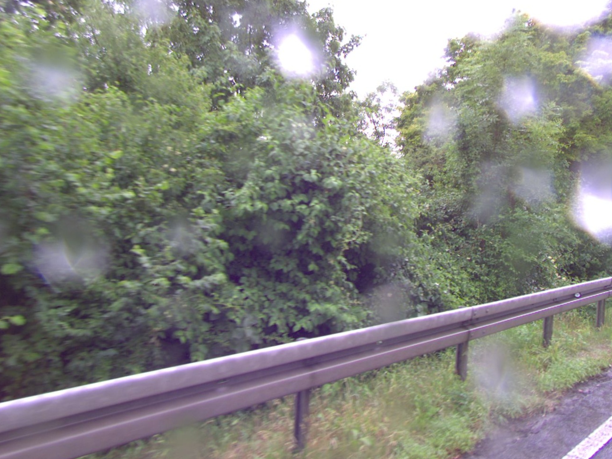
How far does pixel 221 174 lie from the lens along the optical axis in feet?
16.9

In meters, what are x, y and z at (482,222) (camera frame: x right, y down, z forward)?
(3.44, -0.13, 9.24)

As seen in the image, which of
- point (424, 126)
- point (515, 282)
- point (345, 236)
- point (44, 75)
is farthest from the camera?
point (424, 126)

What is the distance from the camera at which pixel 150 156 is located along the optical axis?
4761 millimetres

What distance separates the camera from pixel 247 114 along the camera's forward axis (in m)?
5.37

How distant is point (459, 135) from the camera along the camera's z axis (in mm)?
8688

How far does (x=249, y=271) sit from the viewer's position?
484cm

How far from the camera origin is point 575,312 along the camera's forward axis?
7.05m

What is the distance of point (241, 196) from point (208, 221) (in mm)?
398

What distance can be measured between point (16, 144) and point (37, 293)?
3.57 ft

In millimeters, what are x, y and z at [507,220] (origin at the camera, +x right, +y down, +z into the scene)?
(3535, -164, 8309)

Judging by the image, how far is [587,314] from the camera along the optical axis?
24.0 ft

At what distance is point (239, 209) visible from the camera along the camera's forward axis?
14.2ft

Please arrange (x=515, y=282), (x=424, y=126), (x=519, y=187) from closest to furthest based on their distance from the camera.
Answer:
(x=515, y=282)
(x=519, y=187)
(x=424, y=126)

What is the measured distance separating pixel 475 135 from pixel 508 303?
2.85m

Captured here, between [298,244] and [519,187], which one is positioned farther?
[519,187]

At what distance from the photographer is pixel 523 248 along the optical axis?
7771 mm

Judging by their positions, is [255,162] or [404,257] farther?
[404,257]

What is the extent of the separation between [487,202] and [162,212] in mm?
6691

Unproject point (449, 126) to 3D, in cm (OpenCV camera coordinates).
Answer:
(253, -175, 831)

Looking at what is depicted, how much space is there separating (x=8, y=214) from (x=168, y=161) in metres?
1.50

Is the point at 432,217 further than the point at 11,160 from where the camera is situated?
Yes

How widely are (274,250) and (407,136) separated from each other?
11864mm
